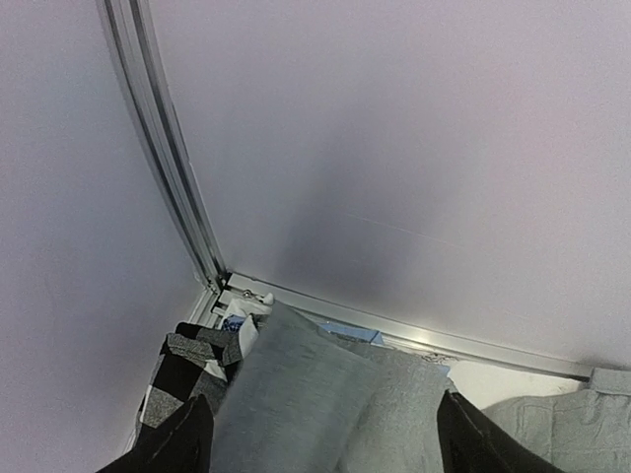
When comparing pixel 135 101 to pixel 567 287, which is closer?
pixel 135 101

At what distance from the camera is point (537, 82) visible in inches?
6.08

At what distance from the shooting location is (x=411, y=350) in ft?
1.301

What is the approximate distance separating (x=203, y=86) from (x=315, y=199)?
14.2cm

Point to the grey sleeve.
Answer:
[325,395]

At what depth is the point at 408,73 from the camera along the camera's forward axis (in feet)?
0.605

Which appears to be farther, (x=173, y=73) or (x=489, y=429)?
(x=173, y=73)

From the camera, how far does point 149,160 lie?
0.980 ft

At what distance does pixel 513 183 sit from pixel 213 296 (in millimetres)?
406

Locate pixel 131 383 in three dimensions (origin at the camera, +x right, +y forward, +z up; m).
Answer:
(-0.233, 0.337, -0.172)

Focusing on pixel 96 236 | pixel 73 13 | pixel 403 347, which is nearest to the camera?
pixel 73 13

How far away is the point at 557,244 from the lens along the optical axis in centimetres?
24.0

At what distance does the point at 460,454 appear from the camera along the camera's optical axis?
0.246 feet

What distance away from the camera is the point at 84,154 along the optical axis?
0.721 feet

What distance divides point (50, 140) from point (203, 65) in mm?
132

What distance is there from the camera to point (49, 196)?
0.641 feet

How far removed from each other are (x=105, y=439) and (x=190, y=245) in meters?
0.271

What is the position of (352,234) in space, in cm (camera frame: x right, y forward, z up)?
(3.0, 32.4, 0.9)
